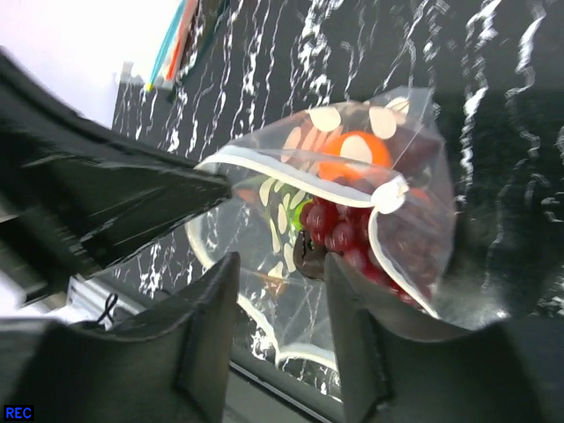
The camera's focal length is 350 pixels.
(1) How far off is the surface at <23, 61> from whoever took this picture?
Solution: approximately 65 cm
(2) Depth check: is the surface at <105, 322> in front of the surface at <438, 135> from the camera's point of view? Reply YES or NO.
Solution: NO
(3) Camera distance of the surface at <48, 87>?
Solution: approximately 69 cm
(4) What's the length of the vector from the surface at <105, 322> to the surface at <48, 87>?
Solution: approximately 49 cm
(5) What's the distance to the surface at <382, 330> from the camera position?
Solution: approximately 7 cm
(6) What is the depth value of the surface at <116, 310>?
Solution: approximately 68 cm
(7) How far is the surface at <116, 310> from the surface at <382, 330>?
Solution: approximately 72 cm
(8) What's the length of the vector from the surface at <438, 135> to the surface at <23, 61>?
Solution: approximately 75 cm
